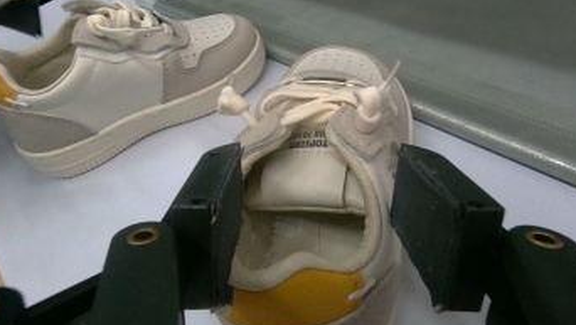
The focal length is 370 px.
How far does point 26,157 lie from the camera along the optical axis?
20.7cm

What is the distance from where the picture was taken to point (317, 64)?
0.577 ft

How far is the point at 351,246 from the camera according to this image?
0.390 ft

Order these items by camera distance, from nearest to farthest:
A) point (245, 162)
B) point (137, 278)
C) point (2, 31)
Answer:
point (137, 278) < point (245, 162) < point (2, 31)

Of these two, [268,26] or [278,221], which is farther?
[268,26]

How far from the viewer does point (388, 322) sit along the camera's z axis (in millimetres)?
120

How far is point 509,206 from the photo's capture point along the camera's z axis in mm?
161

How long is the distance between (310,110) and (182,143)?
11.9 centimetres

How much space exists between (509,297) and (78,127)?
0.689 feet

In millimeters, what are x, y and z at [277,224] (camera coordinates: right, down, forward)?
(-4, 22, 129)

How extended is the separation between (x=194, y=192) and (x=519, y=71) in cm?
21.1

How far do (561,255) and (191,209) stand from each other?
6.6 centimetres

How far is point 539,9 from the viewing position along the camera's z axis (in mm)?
246

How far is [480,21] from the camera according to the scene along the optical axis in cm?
24.8

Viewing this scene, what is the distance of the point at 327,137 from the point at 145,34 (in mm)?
141

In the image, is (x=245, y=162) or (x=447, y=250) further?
(x=245, y=162)

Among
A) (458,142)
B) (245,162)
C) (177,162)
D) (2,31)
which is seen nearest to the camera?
(245,162)

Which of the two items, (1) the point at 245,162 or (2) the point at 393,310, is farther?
(2) the point at 393,310

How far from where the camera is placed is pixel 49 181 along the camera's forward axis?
0.22 metres

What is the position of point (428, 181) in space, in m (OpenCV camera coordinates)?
(0.031, 0.004, 0.081)

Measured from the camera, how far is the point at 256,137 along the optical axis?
120mm

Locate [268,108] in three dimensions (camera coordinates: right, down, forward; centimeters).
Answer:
(-0.8, -2.1, 14.2)

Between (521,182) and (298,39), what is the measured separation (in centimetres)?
17.3
